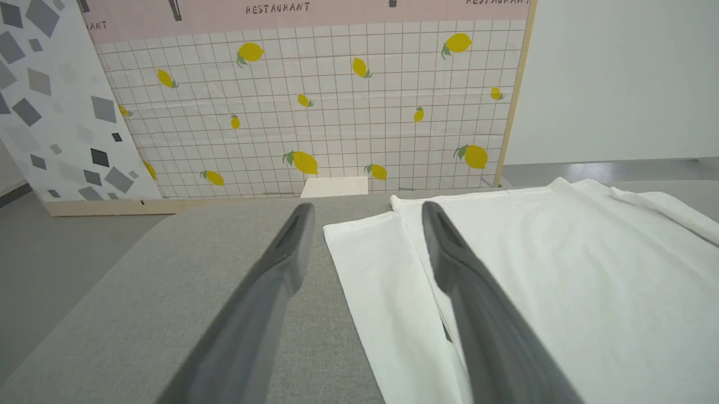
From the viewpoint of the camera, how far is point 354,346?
0.801ft

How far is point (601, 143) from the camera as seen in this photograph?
3.577 feet

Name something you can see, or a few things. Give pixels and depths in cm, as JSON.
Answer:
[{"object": "lemon-patterned tiled panel", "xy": [314, 111], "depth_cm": 87.8}]

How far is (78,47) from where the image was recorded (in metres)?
0.756

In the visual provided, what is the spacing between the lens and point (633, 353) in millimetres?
214

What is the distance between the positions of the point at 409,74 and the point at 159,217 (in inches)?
43.52

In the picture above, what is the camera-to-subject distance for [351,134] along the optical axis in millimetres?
917

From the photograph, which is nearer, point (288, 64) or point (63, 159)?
point (288, 64)

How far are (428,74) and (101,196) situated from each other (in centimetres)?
131.1

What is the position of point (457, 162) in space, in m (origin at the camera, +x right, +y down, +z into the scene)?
(0.349, -0.106, 0.962)

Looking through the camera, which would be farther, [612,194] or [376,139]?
[376,139]

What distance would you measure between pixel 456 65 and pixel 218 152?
825mm

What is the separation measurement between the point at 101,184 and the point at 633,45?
6.622 feet

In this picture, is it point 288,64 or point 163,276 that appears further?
point 288,64

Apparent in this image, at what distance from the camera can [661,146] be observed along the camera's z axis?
1.090 meters

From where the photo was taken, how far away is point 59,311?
0.728 meters

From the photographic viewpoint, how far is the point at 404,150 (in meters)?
0.942

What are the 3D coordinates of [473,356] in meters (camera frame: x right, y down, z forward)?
(0.028, 0.040, 0.065)
